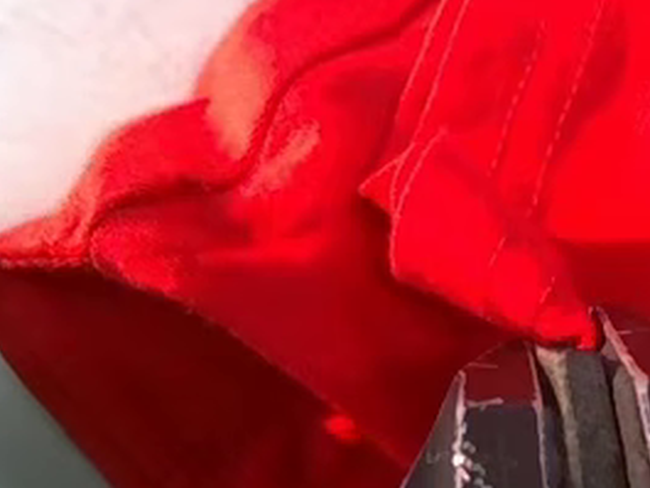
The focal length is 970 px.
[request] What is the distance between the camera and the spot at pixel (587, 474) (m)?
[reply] 0.07 m.
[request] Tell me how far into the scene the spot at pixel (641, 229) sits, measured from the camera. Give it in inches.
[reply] 4 in.
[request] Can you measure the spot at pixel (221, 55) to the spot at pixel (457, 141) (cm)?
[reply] 4 cm.
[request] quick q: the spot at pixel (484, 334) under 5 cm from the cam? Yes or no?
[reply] No.
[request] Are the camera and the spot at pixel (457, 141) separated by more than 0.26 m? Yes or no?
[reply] No.
